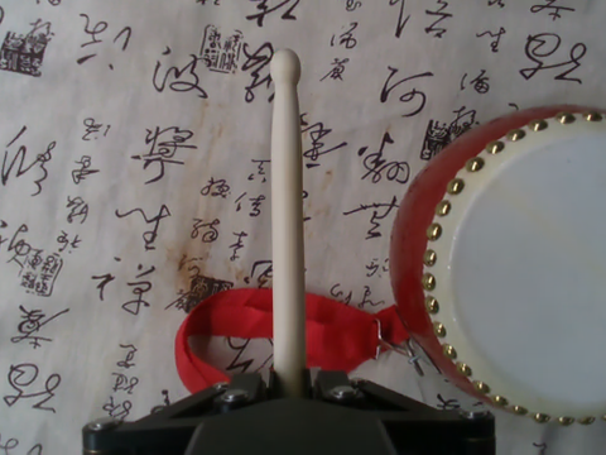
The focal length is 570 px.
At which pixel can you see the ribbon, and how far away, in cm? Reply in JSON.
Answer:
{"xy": [222, 329], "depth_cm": 40.8}

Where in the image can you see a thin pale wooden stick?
[285,190]

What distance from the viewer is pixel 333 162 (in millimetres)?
404

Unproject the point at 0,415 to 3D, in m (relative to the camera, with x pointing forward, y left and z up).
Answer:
(0.414, 0.218, -0.135)

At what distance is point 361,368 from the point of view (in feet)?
1.343

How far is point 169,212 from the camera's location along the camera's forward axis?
0.407 meters

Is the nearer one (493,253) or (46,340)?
(493,253)

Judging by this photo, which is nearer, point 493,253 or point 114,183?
point 493,253

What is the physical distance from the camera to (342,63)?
0.399 metres

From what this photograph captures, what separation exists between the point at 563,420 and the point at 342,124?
228 millimetres

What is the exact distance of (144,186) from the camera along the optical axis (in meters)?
0.406

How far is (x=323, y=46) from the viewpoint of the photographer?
398mm

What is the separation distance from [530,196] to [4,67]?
0.357 meters

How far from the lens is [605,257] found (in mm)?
288

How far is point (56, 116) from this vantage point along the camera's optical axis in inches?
15.94

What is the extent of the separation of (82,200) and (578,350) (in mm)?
329

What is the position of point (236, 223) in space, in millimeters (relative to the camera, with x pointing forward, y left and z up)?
(406, 47, 3)

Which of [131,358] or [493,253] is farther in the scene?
[131,358]

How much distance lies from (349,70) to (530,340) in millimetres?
215
